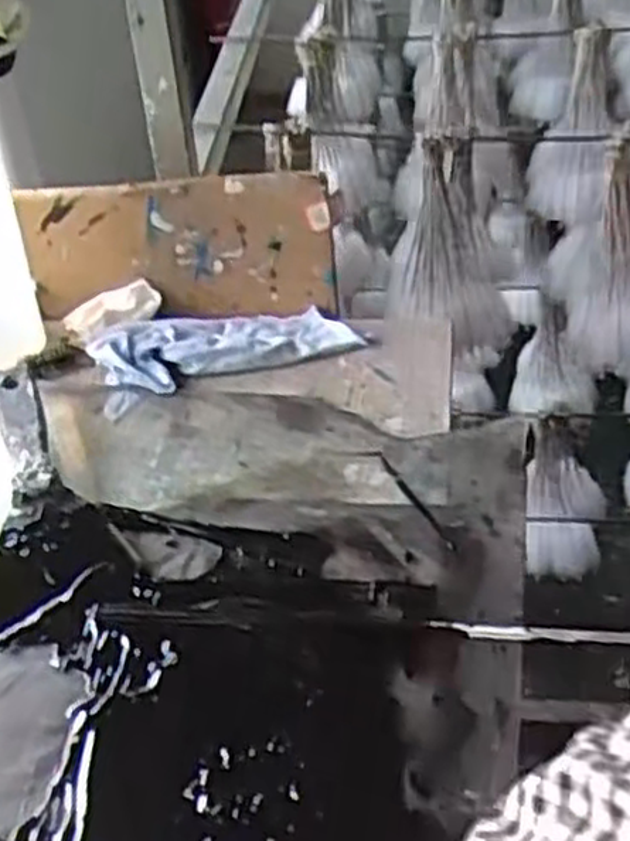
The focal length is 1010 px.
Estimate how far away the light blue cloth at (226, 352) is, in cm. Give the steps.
Opposite edges: (106, 406), (359, 333)
Real size ≈ 19.5 cm
Size in pixels = √((359 - 106)² + (406 - 333)²) = 263 px
Distance = focal length × real size / size in pixels = 1010 × 19.5 / 263 = 74.9 cm
